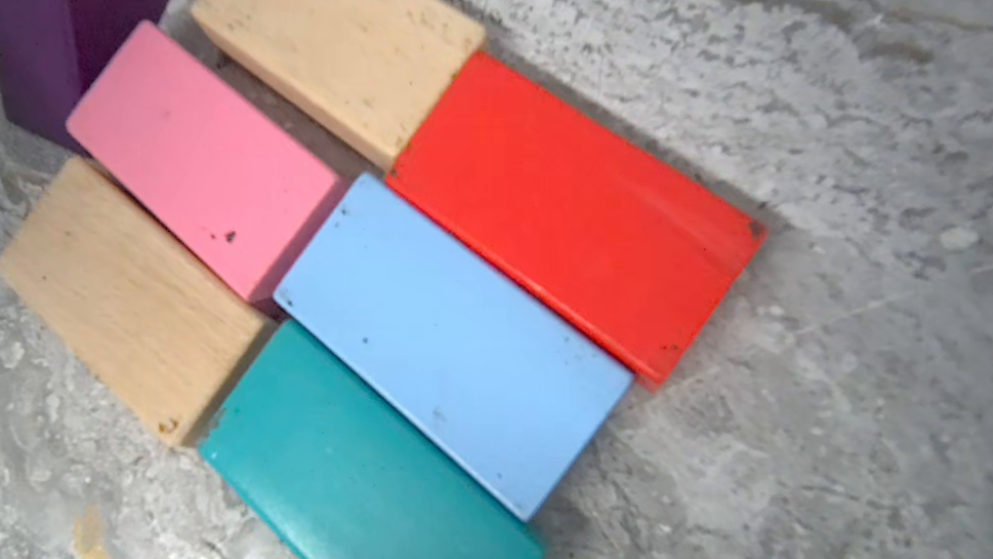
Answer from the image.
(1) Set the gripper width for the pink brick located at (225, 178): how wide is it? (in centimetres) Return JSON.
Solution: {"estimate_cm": 2.8}
